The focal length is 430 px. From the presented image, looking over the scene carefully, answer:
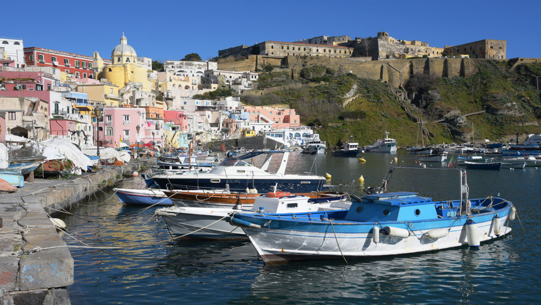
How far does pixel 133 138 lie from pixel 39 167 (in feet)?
108

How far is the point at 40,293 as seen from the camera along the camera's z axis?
7.03 meters

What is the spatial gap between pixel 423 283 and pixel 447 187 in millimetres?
20057

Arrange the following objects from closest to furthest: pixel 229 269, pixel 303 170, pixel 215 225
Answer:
pixel 229 269
pixel 215 225
pixel 303 170

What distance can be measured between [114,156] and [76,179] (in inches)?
506

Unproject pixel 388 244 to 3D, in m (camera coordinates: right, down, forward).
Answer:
(3.27, 2.55, 11.91)

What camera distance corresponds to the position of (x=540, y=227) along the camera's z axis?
16.6 meters

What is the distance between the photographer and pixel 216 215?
540 inches

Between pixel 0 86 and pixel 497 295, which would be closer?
pixel 497 295

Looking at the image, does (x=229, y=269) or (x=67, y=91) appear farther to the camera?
(x=67, y=91)

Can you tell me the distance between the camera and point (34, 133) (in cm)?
3441

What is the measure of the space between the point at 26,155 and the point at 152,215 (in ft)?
29.3

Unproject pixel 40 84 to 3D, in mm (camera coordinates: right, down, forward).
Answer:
(-26052, -7721, 48656)

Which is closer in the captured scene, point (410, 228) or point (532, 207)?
point (410, 228)

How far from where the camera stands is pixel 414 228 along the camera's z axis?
39.8ft

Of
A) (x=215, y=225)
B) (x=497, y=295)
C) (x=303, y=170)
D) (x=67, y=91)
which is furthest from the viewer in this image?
(x=67, y=91)

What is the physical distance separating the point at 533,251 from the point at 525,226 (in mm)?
4050

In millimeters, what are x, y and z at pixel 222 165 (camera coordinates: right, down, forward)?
(-2254, 620, 20328)

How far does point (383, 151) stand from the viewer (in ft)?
254

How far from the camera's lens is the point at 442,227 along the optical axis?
12.6 metres

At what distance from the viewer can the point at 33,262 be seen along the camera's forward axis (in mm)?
7121

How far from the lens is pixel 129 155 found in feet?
127

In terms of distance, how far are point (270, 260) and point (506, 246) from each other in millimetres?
7936
